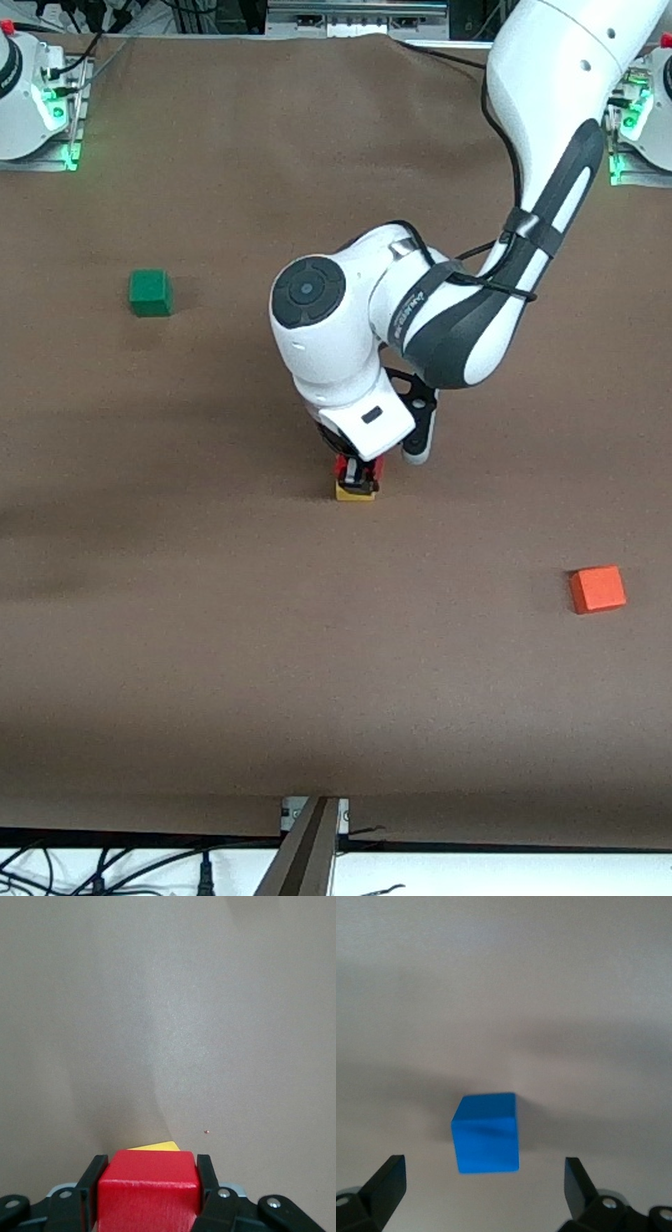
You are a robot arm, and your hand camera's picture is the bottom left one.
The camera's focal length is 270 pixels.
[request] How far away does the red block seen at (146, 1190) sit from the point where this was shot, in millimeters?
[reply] The camera is 121 millimeters from the red block seen at (146, 1190).
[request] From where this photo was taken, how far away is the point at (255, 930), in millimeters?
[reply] The camera is 258 millimeters from the point at (255, 930).
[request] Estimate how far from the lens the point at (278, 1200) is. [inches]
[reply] Somewhere near 4.2 inches.
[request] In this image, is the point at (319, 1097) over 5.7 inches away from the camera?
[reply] Yes.
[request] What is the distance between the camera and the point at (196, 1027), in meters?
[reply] I'd estimate 0.244 meters.
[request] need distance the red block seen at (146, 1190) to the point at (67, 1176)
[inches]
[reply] I get 5.2 inches.
